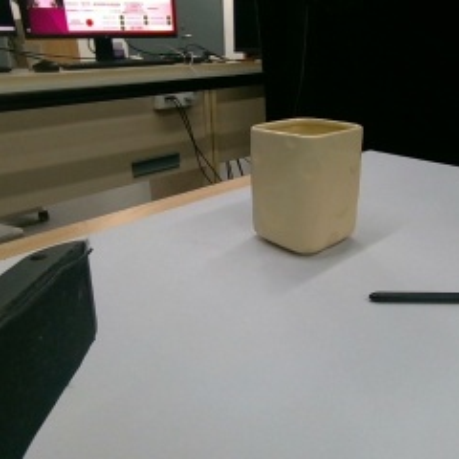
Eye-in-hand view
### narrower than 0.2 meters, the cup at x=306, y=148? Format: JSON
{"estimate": true}

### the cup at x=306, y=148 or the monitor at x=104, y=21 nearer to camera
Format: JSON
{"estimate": "cup"}

